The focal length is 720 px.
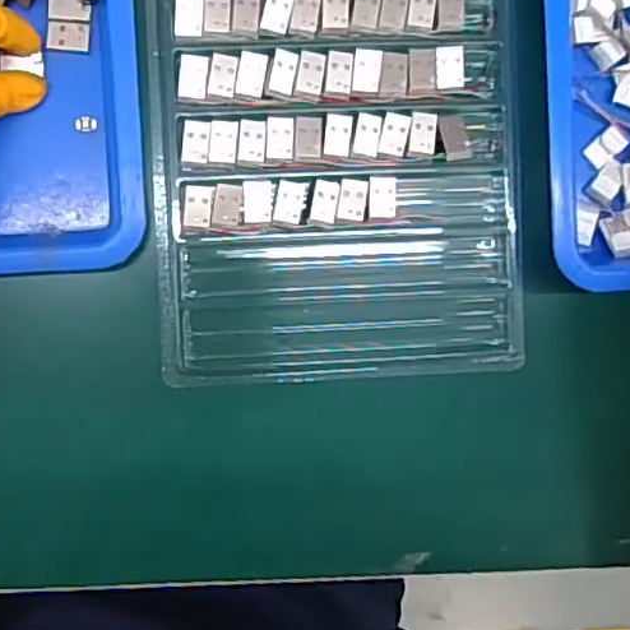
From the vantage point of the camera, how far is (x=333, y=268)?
0.330m

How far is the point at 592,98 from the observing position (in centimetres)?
33.7

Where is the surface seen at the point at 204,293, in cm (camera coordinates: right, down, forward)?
(-5.0, -1.0, 31.5)

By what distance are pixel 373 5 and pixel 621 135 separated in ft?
0.419

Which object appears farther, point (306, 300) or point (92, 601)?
point (92, 601)

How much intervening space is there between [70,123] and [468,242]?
0.611 feet

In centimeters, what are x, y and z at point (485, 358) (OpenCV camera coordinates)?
(7.6, 1.9, 34.4)

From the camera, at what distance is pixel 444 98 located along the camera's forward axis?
32.9 cm

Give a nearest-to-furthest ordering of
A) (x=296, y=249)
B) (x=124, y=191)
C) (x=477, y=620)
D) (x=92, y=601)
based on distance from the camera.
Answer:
(x=124, y=191)
(x=296, y=249)
(x=92, y=601)
(x=477, y=620)

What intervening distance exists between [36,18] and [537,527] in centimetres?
33.7

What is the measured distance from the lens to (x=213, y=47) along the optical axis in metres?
0.305

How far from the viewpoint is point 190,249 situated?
31.0cm

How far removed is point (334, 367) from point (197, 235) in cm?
9.0

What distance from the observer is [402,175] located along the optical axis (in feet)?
1.070

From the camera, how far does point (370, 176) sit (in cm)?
32.3

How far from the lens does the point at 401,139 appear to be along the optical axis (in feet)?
1.062

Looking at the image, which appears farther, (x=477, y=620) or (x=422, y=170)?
(x=477, y=620)

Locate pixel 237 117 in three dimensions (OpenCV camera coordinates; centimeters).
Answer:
(-3.5, -8.7, 31.0)

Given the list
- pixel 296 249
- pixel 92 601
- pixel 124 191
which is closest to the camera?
pixel 124 191

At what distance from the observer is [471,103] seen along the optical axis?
0.331m

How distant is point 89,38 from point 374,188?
141 mm

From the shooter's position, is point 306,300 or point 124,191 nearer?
point 124,191

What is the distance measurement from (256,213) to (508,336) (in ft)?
0.419
